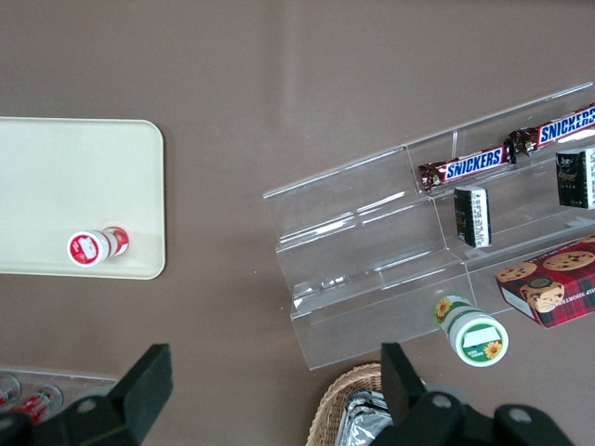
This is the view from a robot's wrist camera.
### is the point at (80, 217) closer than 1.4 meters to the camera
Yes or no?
yes

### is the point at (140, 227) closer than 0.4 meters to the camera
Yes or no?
no

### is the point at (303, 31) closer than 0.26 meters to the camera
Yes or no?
no

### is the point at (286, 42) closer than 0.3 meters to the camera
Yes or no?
no

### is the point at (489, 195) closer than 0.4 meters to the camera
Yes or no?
no

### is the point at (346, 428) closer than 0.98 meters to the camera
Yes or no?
yes

